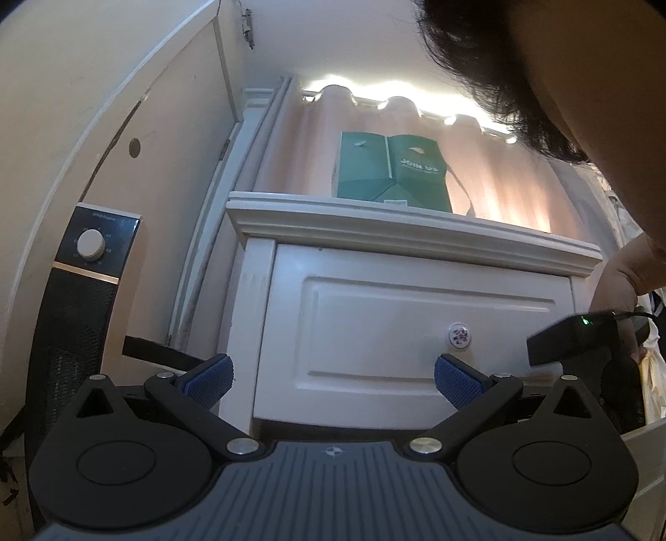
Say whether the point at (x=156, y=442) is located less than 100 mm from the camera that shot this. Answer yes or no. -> Yes.
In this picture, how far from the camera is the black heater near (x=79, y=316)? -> 273 mm.
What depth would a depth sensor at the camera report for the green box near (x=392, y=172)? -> 429 mm.
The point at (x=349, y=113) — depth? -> 1084 mm.
